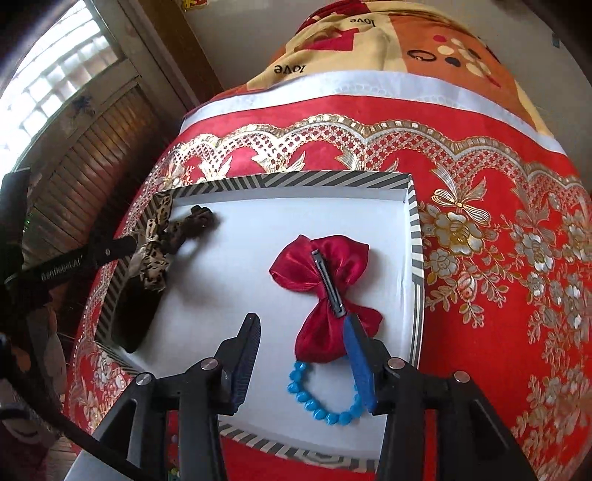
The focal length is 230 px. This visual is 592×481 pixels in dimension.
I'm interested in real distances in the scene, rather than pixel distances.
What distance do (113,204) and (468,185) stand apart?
677 millimetres

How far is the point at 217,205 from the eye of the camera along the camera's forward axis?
26.5 cm

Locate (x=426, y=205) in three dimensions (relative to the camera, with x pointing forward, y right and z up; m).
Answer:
(0.194, 0.126, 0.055)

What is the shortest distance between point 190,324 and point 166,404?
0.151 m

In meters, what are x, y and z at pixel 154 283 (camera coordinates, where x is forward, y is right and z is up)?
(0.193, -0.142, -0.021)

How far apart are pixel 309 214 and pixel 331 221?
0.077ft

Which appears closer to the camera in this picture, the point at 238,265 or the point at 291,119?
the point at 238,265

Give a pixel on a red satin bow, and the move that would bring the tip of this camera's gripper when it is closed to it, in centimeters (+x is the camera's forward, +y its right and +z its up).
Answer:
[318,292], offset (4.0, 1.4, 1.4)

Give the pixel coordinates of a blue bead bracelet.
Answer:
(326,403)

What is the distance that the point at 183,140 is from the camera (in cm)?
34.3

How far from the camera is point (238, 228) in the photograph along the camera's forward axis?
23.8cm

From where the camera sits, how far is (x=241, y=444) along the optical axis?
138 mm

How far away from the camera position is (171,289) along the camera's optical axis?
22.7 centimetres

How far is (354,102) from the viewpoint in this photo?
225 millimetres

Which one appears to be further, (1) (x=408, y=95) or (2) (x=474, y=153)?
(1) (x=408, y=95)

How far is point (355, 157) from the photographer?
226mm

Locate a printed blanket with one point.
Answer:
[370, 44]

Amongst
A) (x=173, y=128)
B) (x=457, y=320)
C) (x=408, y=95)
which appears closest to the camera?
(x=457, y=320)

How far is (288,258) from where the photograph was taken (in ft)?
0.620

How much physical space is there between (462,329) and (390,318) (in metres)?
0.062
